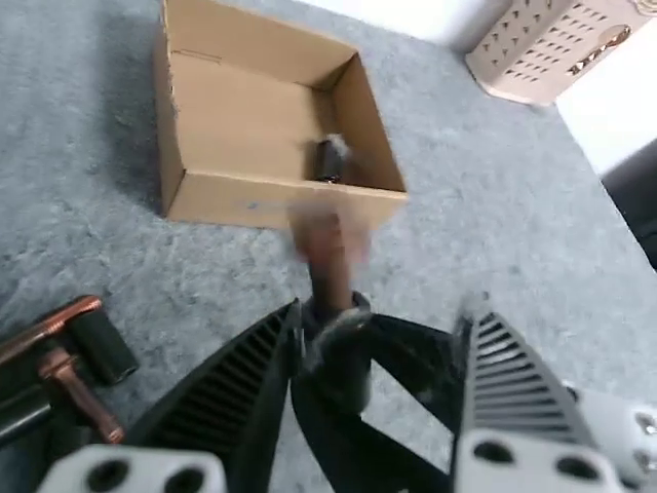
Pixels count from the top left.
Operator: The spot at (472,36) closer than the sleeve at (345,364)?
Robot: no
Operator: how far is it the sleeve at (345,364) to the spot at (84,419)
I need it in centimeters.
Robot: 14 centimeters
Operator: the depth at the spot at (34,389)? I need it in centimeters.
Robot: That's 19 centimeters.
Operator: Using depth, how far is the spot at (200,346) from the spot at (239,395)? I need it in centimeters.
Robot: I'd say 16 centimeters.
Operator: Which sits further from the lens, the spot at (21,453) or the spot at (271,340)?
Robot: Probably the spot at (21,453).
Operator: Camera-to-spot at (239,395) range? I need it in centimeters.
Robot: The spot at (239,395) sits about 10 centimeters away.
Operator: Tell which is farther away: the spot at (84,419) or the spot at (200,346).
Robot: Probably the spot at (200,346).
